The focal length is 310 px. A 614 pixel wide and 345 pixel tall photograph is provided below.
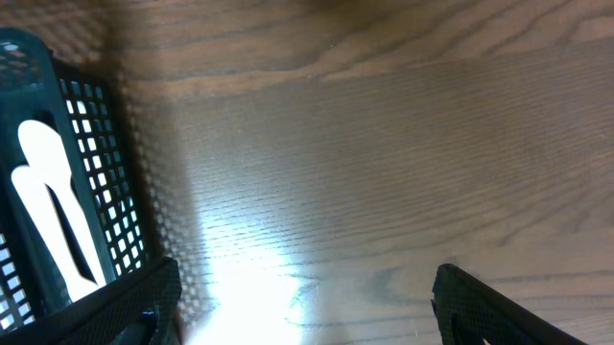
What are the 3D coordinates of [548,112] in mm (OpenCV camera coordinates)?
(221, -53, 279)

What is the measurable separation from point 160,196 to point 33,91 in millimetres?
125

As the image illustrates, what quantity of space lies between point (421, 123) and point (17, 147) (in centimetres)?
33.4

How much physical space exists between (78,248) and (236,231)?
13.1 cm

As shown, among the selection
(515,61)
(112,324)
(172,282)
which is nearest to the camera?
(112,324)

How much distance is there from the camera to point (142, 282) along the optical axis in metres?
0.078

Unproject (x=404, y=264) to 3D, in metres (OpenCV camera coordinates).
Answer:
(0.096, 0.089, 0.296)

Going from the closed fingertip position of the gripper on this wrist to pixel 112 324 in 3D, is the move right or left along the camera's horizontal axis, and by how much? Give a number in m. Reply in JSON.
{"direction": "left", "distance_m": 0.040}

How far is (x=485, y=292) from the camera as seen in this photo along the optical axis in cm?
7.4

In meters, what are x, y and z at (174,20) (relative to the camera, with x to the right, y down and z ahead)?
(-0.103, -0.119, 0.245)

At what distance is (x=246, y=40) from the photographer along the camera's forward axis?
0.824 feet

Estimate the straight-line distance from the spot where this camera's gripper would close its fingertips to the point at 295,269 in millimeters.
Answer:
203

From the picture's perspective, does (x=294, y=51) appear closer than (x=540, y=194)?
Yes

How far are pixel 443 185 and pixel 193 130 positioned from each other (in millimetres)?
227

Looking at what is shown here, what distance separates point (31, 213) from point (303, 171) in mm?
226

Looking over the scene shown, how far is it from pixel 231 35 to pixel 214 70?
31mm

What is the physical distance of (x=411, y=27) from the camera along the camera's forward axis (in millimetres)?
258

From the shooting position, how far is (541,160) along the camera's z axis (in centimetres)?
28.7

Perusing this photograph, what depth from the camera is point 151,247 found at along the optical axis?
0.879ft

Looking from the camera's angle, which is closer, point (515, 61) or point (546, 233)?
point (515, 61)

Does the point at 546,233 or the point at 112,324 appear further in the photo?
the point at 546,233

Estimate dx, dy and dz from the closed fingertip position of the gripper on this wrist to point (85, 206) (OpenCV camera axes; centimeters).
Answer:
(-12.9, -1.4, 8.8)

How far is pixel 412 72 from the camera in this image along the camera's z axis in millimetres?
265

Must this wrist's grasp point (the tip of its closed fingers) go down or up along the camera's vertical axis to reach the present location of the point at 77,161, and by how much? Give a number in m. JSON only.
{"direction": "up", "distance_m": 0.040}

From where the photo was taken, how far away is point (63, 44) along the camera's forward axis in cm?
24.2

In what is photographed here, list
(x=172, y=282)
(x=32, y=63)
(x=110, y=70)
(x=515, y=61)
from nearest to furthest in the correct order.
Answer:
(x=172, y=282)
(x=32, y=63)
(x=110, y=70)
(x=515, y=61)

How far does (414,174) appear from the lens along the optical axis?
0.281 metres
